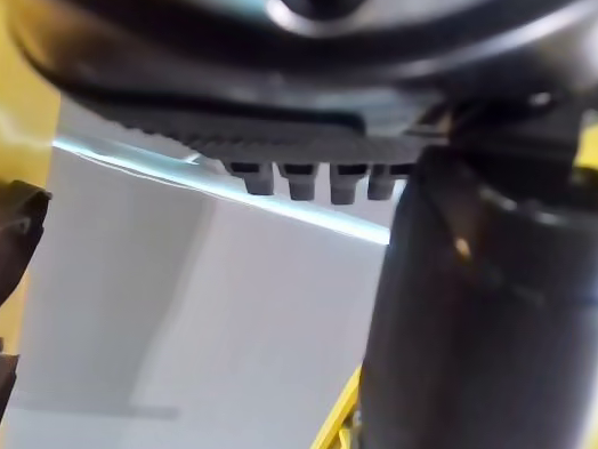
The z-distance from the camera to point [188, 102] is 6.1cm.
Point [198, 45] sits 5.4cm from the camera.
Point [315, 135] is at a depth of 6.4cm.
